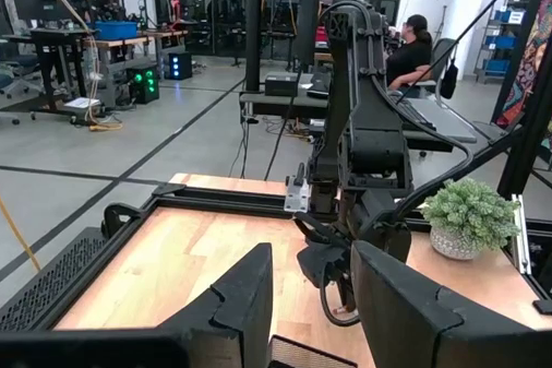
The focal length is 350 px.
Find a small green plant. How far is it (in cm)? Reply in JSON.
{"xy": [466, 210], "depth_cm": 60.0}
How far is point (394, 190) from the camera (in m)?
0.401
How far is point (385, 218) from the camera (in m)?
0.358
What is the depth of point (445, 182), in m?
0.672
